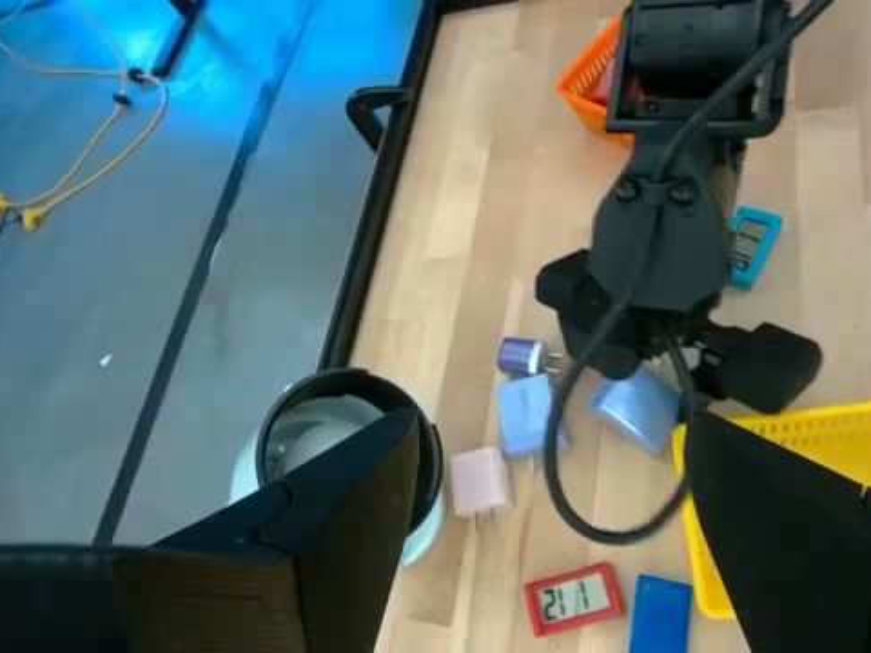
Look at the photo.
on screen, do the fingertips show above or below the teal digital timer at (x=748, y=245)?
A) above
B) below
B
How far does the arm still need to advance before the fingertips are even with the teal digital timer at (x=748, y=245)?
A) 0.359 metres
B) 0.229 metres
A
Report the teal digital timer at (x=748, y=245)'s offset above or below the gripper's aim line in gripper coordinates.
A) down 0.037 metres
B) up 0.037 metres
A
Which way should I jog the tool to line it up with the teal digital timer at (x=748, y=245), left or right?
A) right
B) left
A
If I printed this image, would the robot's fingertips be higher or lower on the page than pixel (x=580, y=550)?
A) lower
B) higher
B
